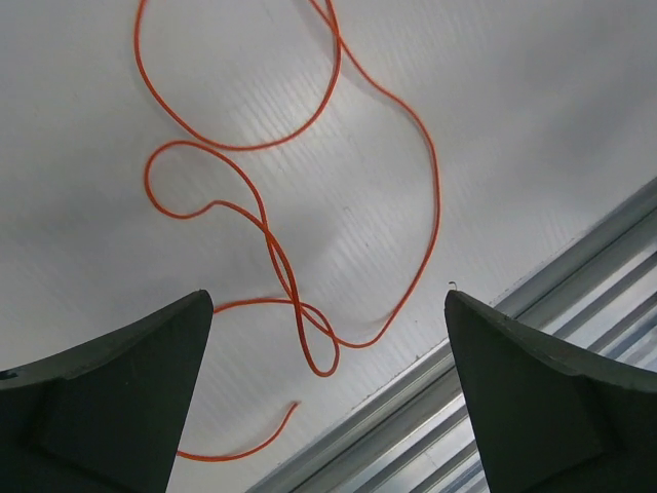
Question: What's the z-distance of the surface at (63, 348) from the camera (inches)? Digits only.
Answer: 7.3

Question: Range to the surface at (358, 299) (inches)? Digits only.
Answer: 8.7

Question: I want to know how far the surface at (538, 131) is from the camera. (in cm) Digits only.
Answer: 23.1

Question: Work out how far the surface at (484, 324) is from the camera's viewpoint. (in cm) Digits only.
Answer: 11.3

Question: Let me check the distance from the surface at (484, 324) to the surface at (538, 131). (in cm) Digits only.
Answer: 16.7

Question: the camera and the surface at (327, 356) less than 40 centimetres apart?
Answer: Yes

